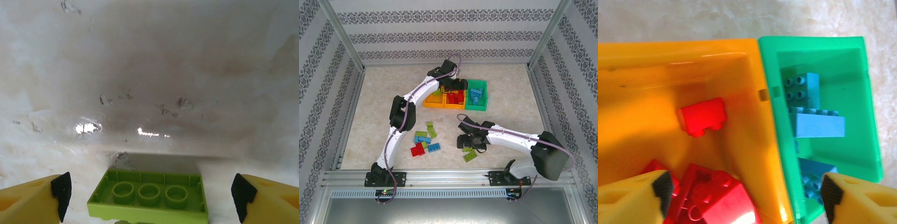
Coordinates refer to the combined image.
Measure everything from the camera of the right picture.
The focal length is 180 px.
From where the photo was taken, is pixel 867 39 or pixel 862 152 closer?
pixel 862 152

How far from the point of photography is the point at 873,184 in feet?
0.25

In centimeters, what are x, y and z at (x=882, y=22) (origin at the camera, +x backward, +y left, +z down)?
(-34.8, -26.3, -17.4)

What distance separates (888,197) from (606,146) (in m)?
0.17

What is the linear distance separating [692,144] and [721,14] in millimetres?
131

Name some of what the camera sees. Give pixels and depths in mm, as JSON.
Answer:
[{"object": "green bin", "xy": [862, 93], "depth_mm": 186}, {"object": "orange bin", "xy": [645, 70], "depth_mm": 93}]

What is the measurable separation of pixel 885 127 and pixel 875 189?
1.153 feet

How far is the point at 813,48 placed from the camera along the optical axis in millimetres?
136

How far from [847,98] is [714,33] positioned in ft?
0.51

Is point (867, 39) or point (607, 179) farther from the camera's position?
point (867, 39)

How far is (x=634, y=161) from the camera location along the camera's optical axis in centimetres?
14.2

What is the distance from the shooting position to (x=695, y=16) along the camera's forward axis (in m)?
0.17

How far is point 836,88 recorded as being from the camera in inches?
7.95

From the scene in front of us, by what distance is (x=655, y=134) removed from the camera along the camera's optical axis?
0.15 m

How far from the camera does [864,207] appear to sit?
0.201 feet

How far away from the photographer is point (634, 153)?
0.466 feet

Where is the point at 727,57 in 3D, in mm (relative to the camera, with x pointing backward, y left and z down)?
(-105, 10, -32)

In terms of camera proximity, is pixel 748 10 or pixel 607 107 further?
pixel 748 10
